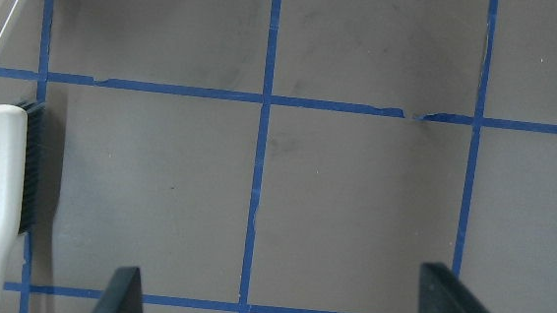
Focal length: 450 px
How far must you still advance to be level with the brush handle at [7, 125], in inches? 11.2 inches
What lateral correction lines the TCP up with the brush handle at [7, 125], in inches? left: 9.5 inches
